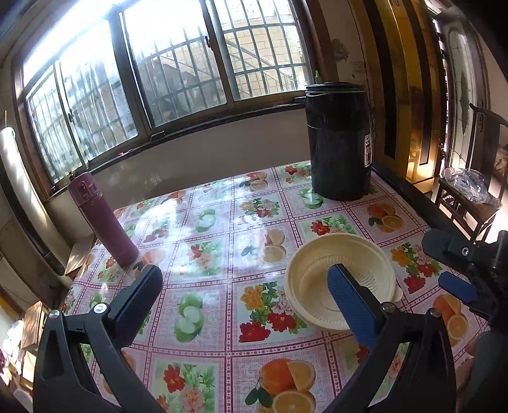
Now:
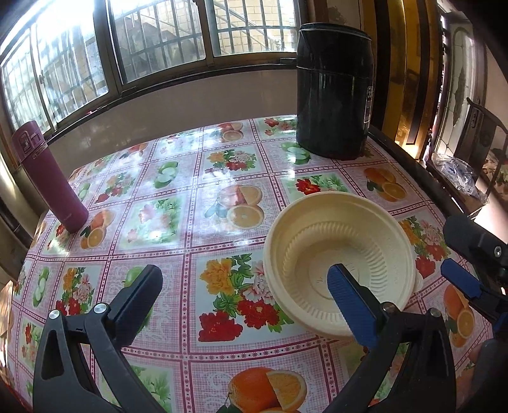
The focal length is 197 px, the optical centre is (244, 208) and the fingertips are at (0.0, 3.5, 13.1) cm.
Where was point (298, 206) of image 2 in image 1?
[310, 244]
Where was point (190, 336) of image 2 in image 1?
[232, 339]
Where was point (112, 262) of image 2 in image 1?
[167, 290]
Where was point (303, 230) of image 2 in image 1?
[314, 262]
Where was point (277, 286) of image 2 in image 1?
[293, 301]
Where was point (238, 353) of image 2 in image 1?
[267, 349]
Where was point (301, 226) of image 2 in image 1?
[312, 259]
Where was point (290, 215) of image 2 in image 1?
[304, 251]
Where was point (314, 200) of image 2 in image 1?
[322, 240]
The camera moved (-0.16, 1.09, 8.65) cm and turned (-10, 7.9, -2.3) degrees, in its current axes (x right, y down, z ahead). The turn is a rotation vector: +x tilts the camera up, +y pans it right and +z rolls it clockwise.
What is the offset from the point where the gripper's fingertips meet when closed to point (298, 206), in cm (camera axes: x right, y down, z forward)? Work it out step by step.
Same point in image 1: (310, 244)
Lens distortion: too large to triangulate
Estimated depth ≈ 18.8 cm
Right of the camera ≈ 5.4 cm
Down from the camera ≈ -0.2 cm
From the fingertips = (right, down, depth) − fingertips = (5.4, -0.2, 18.8) − (0.0, 3.5, 13.1) = (5.4, -3.7, 5.7) cm
Would the fingertips close on that exact spot? no
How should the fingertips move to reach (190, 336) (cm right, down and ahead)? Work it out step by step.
Same point in image 1: (232, 339)
Lens distortion: too large to triangulate
Estimated depth ≈ 15.0 cm
Right of the camera ≈ -5.0 cm
Down from the camera ≈ 12.0 cm
From the fingertips = (right, down, depth) − fingertips = (-5.0, 12.0, 15.0) − (0.0, 3.5, 13.1) = (-5.0, 8.5, 1.9) cm
Would the fingertips close on that exact spot? no
